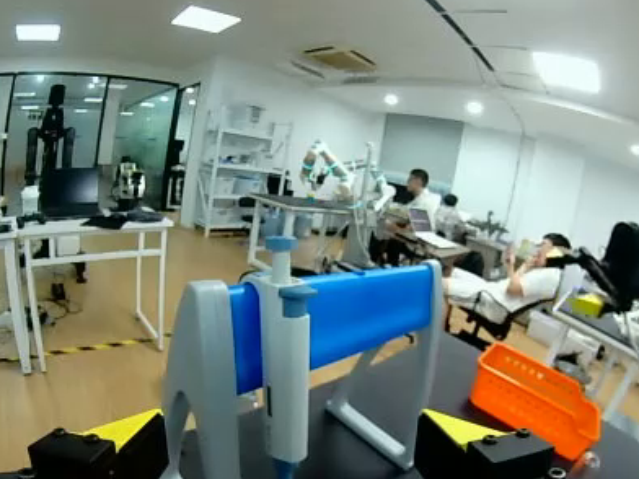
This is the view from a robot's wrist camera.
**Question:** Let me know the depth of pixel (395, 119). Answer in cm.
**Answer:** 627

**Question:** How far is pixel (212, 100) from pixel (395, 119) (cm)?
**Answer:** 349

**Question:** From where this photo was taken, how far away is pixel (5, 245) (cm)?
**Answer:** 103

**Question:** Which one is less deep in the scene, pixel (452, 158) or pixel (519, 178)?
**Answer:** pixel (519, 178)

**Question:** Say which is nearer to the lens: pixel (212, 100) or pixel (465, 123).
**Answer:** pixel (212, 100)

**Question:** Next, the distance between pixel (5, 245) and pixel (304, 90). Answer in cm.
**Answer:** 494

